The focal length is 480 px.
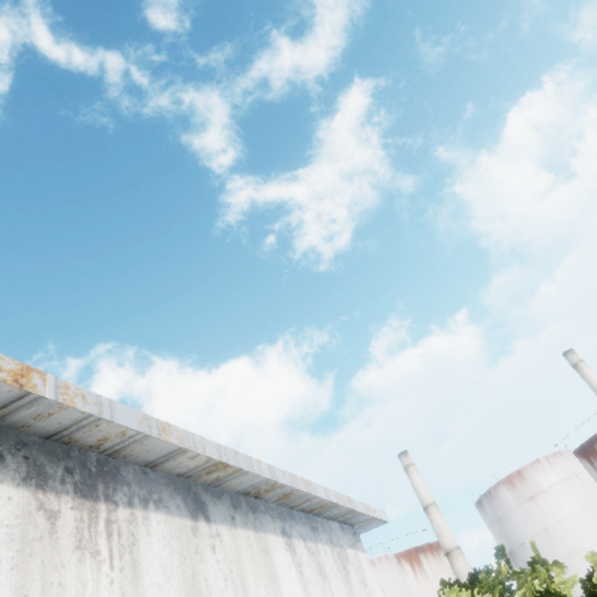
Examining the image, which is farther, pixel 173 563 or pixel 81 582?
pixel 173 563

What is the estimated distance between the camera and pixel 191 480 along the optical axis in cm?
489

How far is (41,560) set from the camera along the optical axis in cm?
308

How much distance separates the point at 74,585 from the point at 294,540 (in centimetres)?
347

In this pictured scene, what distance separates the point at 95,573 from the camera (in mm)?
3385

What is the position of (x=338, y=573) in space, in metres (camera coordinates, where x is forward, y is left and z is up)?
(6.87, -0.52, -3.48)

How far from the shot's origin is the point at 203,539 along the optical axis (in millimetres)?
4602

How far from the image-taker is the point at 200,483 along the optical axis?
5.00 meters

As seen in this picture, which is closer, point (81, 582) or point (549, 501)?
point (81, 582)

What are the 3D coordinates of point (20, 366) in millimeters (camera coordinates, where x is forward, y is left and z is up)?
(3053, 1701, -385)

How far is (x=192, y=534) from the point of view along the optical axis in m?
4.50

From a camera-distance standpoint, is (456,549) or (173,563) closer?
(173,563)

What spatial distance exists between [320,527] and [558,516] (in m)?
56.2

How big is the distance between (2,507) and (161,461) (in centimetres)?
146

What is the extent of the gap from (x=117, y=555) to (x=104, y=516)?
0.27 meters

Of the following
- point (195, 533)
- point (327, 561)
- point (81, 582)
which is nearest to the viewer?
point (81, 582)

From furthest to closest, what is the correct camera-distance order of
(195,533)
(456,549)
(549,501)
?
(456,549)
(549,501)
(195,533)

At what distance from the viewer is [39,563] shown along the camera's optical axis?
3.06 meters

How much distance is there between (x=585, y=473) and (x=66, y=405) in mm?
65806

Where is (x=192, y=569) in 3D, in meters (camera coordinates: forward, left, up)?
(4.27, 0.85, -2.13)

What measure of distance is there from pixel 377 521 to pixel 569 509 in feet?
180

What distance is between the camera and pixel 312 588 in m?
6.00

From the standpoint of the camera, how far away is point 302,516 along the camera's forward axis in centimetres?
679
